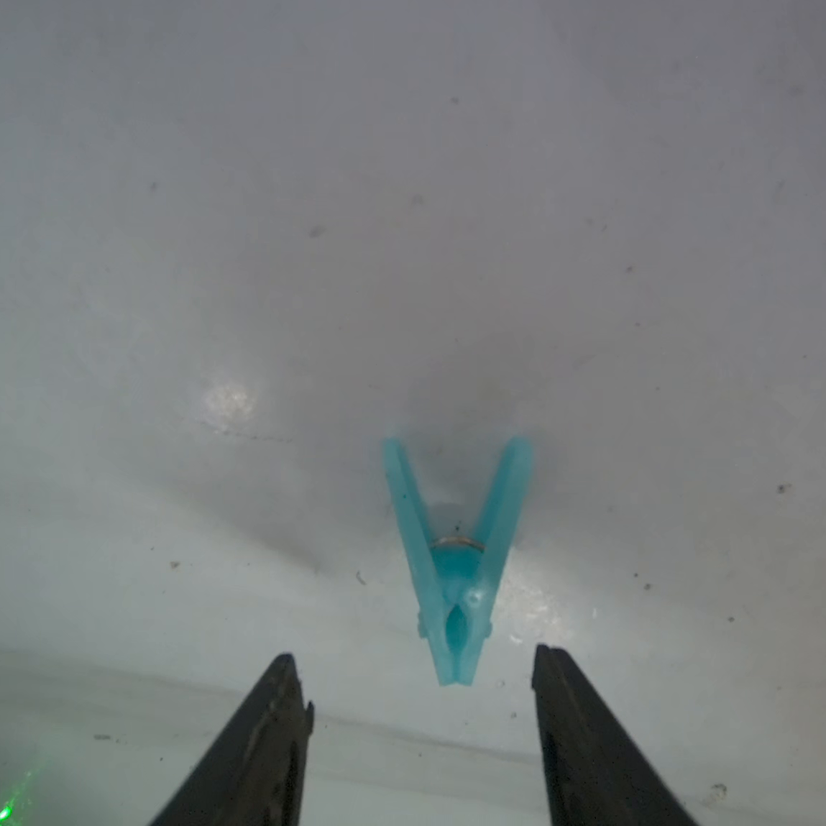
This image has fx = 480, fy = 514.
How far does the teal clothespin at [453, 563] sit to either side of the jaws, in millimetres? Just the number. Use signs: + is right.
12

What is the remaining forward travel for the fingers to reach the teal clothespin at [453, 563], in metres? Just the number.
0.020

